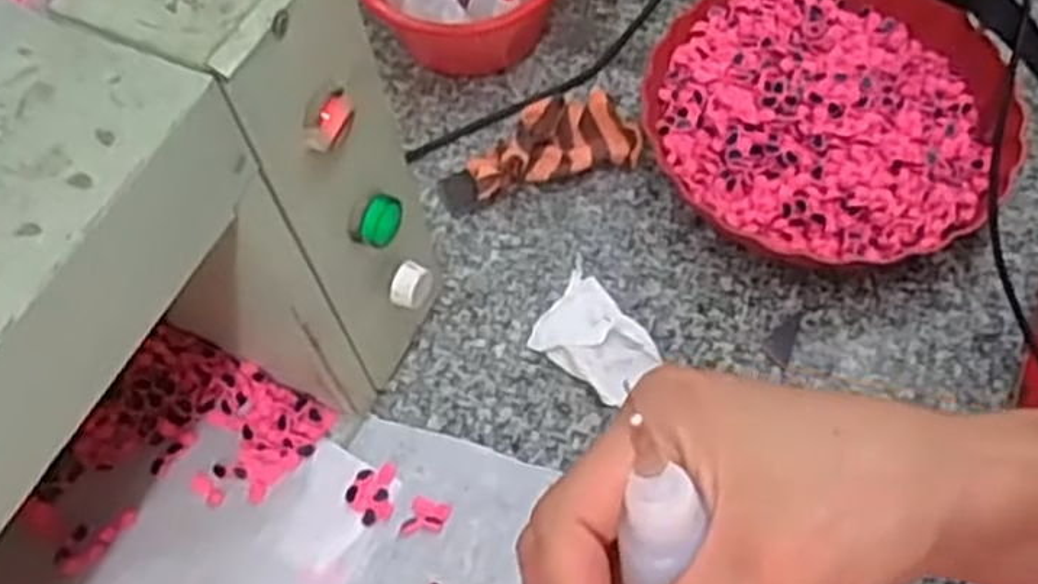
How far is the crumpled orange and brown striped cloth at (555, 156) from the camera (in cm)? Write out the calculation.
Opposite edges: (439, 190), (642, 131)
Physical size ≈ 14.4 cm
Size in the image = √((642 − 439)² + (190 − 131)²) = 211 px
Focal length ≈ 1030 px
Depth = focal length × physical size / size in the image = 1030 × 14.4 / 211 = 70.3 cm
